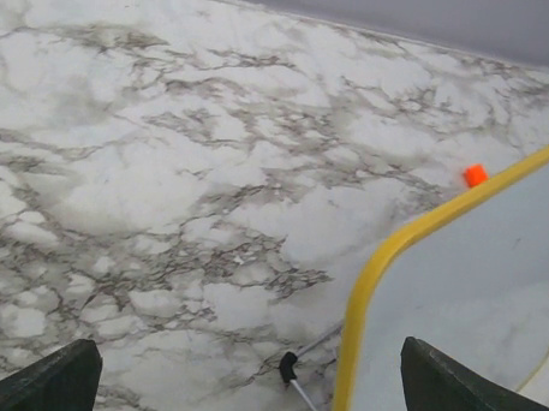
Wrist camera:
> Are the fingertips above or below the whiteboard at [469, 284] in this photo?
Below
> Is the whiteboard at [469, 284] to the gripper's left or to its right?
Right
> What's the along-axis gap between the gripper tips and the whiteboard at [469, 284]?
0.078 m
